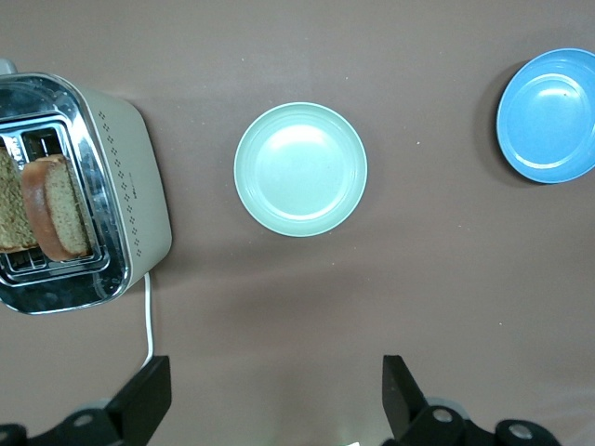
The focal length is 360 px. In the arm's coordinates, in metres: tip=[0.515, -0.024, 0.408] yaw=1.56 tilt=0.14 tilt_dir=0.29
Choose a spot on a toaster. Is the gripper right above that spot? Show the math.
Toaster: pixel (50, 115)
Spot straight below the gripper: (283, 210)
Gap right in the picture: about -0.226 m
Gap up in the picture: about 0.131 m
Picture right, in the arm's axes = (cos(yaw), sin(yaw)) = (cos(1.56), sin(1.56)) = (0.011, 1.000)
Picture up, in the arm's axes = (-sin(yaw), cos(yaw)) = (-1.000, 0.011)
Move = gap right * picture right + gap up * picture up = -0.226 * (0.011, 1.000) + 0.131 * (-1.000, 0.011) = (-0.133, -0.225) m
New position = tip + move = (0.515, -0.024) + (-0.133, -0.225) = (0.382, -0.249) m
Length of the move = sqrt((-0.133)^2 + (-0.225)^2) = 0.261 m
Lined up (within 0.02 m)? 0.261 >= 0.02, so no
